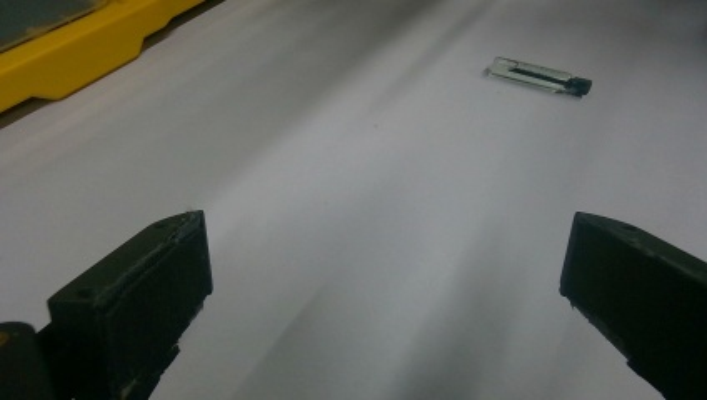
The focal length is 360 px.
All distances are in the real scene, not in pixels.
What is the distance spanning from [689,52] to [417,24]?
16.9 centimetres

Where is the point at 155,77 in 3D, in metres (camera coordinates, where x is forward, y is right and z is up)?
(0.204, -0.112, 0.070)

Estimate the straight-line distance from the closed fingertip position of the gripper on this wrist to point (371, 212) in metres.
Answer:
0.040

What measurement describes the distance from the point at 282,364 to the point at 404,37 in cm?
20.0

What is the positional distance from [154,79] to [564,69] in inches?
9.37

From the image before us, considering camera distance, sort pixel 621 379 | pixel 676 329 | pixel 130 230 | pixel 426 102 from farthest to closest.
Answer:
pixel 426 102
pixel 130 230
pixel 621 379
pixel 676 329

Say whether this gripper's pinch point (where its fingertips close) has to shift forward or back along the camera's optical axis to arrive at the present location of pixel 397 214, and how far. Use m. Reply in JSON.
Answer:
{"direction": "forward", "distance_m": 0.040}

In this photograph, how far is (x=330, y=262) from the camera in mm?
140

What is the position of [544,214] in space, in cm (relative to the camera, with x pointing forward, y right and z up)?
(15.4, 8.1, -0.6)

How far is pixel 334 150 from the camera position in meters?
0.173

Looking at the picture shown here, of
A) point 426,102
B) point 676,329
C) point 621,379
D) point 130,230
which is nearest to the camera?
point 676,329

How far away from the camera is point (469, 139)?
7.05 inches

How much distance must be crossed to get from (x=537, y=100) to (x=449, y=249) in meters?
0.109

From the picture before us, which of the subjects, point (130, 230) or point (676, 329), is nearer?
point (676, 329)

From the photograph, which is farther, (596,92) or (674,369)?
(596,92)

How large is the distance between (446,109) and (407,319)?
11.4 centimetres

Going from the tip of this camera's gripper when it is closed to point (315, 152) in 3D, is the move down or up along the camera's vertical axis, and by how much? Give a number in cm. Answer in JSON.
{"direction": "up", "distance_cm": 3.0}

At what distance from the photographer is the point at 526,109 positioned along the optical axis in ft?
0.631

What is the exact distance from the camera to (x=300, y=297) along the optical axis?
0.433 ft

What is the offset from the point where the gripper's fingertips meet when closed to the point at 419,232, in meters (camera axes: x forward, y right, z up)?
(0.035, 0.017, -0.006)

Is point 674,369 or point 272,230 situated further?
point 272,230

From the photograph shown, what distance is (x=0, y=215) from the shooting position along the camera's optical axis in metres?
0.150

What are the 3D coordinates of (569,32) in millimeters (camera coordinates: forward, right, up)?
(236, 142, 110)

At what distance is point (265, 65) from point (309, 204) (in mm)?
103

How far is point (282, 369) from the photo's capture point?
0.118m

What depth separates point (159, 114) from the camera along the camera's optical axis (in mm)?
187

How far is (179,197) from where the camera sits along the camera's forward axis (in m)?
0.157
